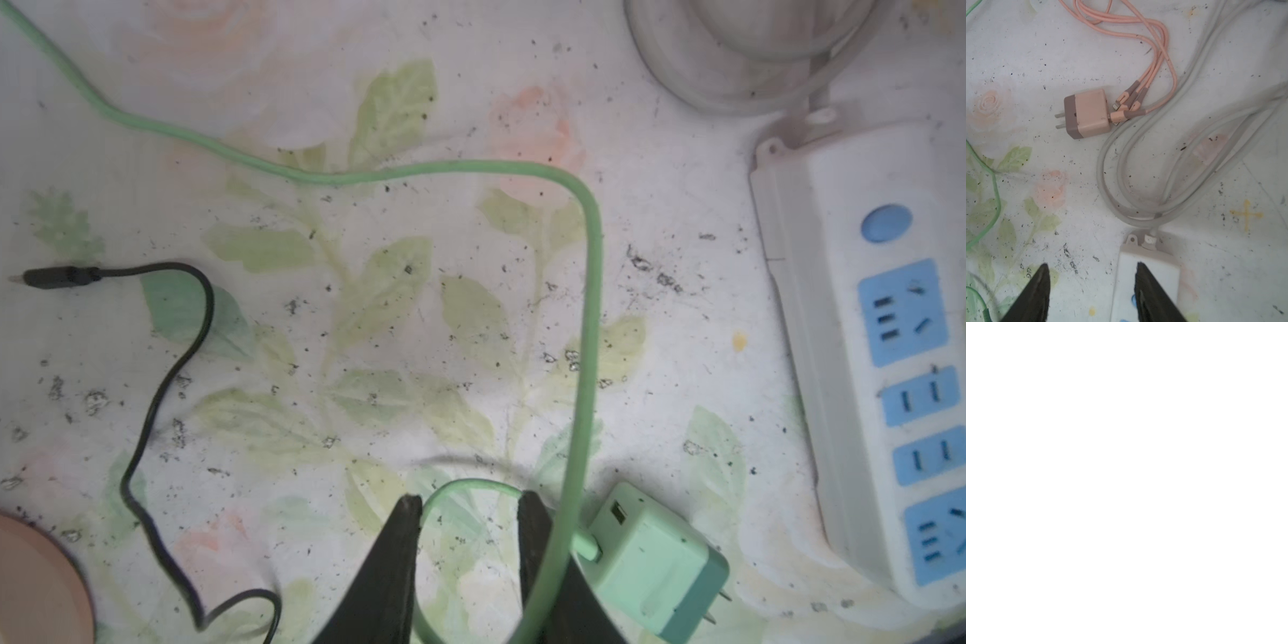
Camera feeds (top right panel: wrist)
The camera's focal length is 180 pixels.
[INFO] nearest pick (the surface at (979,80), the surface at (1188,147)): The surface at (1188,147)
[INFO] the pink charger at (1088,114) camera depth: 187 millimetres
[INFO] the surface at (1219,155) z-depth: 199 millimetres
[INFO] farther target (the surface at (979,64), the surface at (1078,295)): The surface at (979,64)
